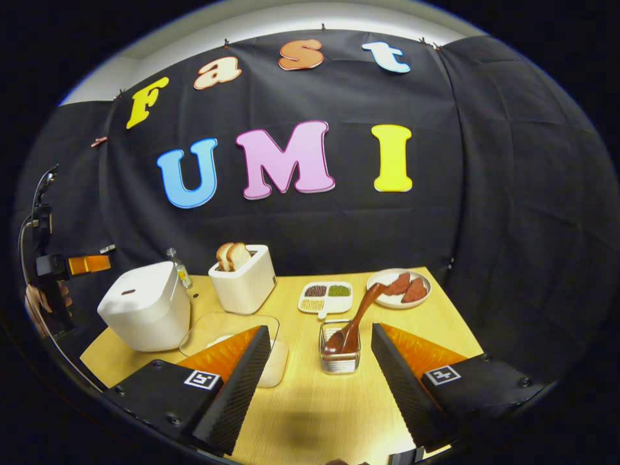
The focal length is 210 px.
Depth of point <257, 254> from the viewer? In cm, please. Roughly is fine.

Somewhere near 63 cm.

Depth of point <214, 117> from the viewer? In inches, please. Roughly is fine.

It's 26 in away.

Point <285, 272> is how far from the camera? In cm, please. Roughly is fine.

Roughly 88 cm.

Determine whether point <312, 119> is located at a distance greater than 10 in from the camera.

Yes

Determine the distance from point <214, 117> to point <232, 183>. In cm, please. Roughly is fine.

About 34 cm.

